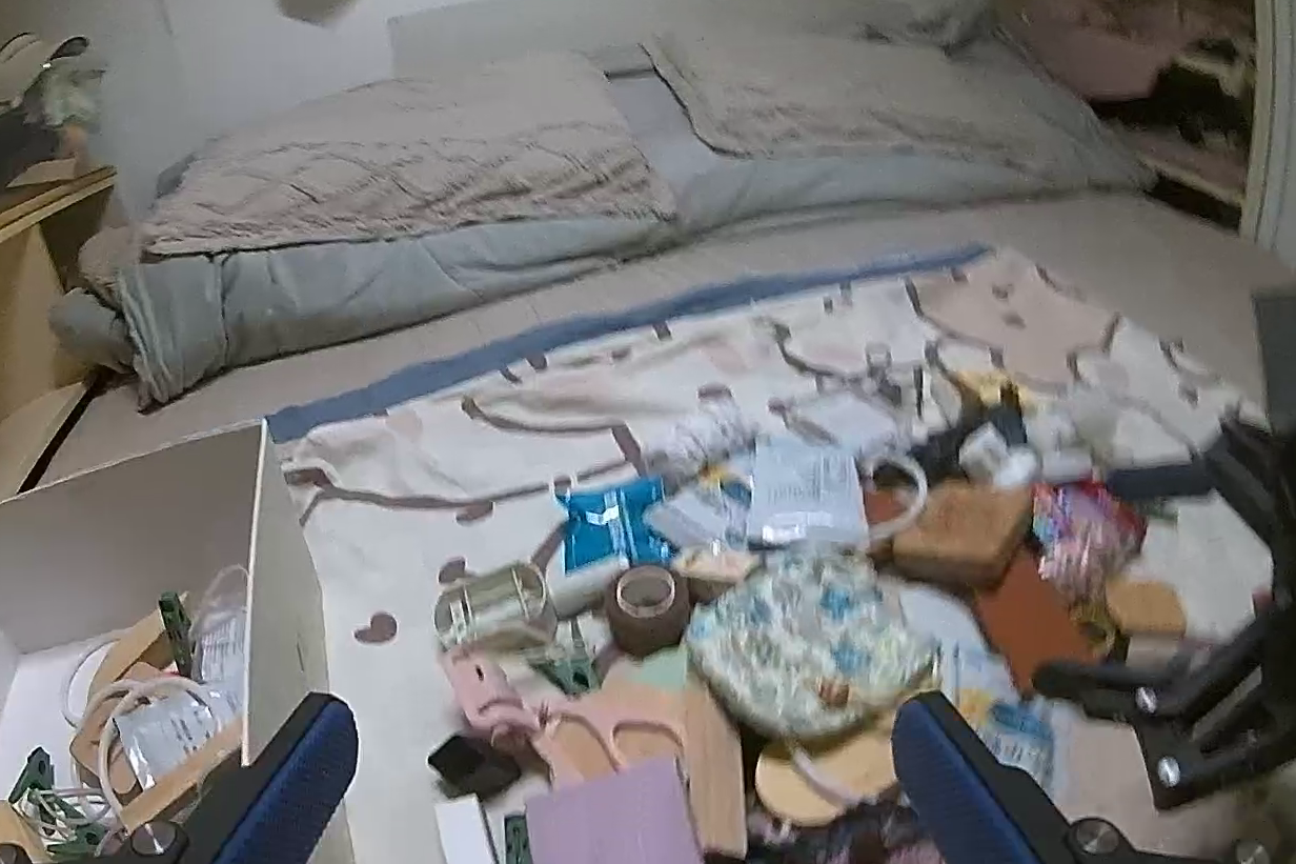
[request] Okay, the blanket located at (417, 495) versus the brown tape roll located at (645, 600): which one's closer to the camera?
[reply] The brown tape roll, by the look of it.
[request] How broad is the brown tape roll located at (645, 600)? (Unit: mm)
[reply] 42 millimeters or so.
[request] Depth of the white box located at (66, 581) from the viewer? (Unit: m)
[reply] Looks like 0.300 meters.
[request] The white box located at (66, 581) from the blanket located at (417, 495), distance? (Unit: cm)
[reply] The distance is about 25.7 centimeters.
